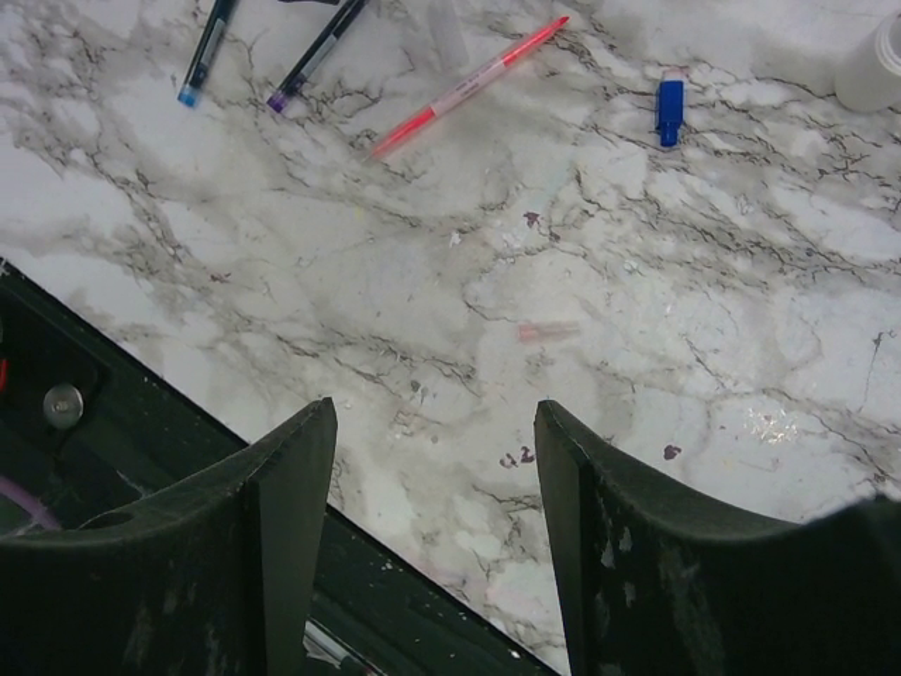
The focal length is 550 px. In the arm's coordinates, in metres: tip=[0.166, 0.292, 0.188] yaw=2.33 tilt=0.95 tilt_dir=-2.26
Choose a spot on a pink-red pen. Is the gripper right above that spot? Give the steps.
Pink-red pen: at (527, 45)
Where the gripper would land: (497, 397)
Offset right in the picture ~ 0.022 m
Offset up in the picture ~ 0.202 m
Picture right, in the arm's axes = (cos(yaw), sin(yaw)) = (cos(2.33), sin(2.33)) = (-0.688, 0.725)
Picture up, in the arm's axes = (-sin(yaw), cos(yaw)) = (-0.725, -0.688)
Move = offset right * picture right + offset up * picture up = 0.022 * (-0.688, 0.725) + 0.202 * (-0.725, -0.688) = (-0.162, -0.123) m
Target = tip + move = (0.166, 0.292) + (-0.162, -0.123) = (0.004, 0.169) m
Length of the move = sqrt((-0.162)**2 + (-0.123)**2) = 0.203 m
Lined up (within 0.02 m)? 0.203 >= 0.02, so no
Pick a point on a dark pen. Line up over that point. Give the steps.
Dark pen: at (292, 85)
Where the gripper would land: (497, 397)
Offset right in the picture ~ -0.123 m
Offset up in the picture ~ 0.194 m
Picture right, in the arm's axes = (cos(yaw), sin(yaw)) = (cos(2.33), sin(2.33)) = (-0.688, 0.725)
Picture up, in the arm's axes = (-sin(yaw), cos(yaw)) = (-0.725, -0.688)
Move = offset right * picture right + offset up * picture up = -0.123 * (-0.688, 0.725) + 0.194 * (-0.725, -0.688) = (-0.056, -0.223) m
Target = tip + move = (0.166, 0.292) + (-0.056, -0.223) = (0.110, 0.069) m
Length of the move = sqrt((-0.056)**2 + (-0.223)**2) = 0.230 m
Lined up before the move (within 0.02 m)? 0.230 >= 0.02, so no
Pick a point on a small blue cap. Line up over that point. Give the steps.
Small blue cap: at (189, 95)
Where the gripper would land: (497, 397)
Offset right in the picture ~ -0.194 m
Offset up in the picture ~ 0.195 m
Picture right, in the arm's axes = (cos(yaw), sin(yaw)) = (cos(2.33), sin(2.33)) = (-0.688, 0.725)
Picture up, in the arm's axes = (-sin(yaw), cos(yaw)) = (-0.725, -0.688)
Move = offset right * picture right + offset up * picture up = -0.194 * (-0.688, 0.725) + 0.195 * (-0.725, -0.688) = (-0.008, -0.275) m
Target = tip + move = (0.166, 0.292) + (-0.008, -0.275) = (0.158, 0.017) m
Length of the move = sqrt((-0.008)**2 + (-0.275)**2) = 0.275 m
Lined up before the move (within 0.02 m)? 0.275 >= 0.02, so no
